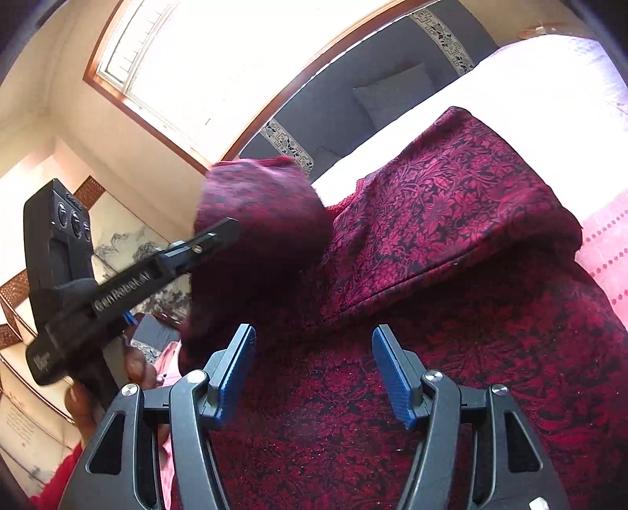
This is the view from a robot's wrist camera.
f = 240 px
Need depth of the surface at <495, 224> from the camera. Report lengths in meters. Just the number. 0.097
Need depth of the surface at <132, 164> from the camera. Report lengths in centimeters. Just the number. 143.6
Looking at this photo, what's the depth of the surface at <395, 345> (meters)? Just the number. 0.092
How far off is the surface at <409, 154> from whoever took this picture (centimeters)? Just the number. 19.5
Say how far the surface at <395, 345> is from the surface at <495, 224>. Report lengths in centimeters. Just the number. 8.0
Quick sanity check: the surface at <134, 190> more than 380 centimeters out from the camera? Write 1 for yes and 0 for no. 0
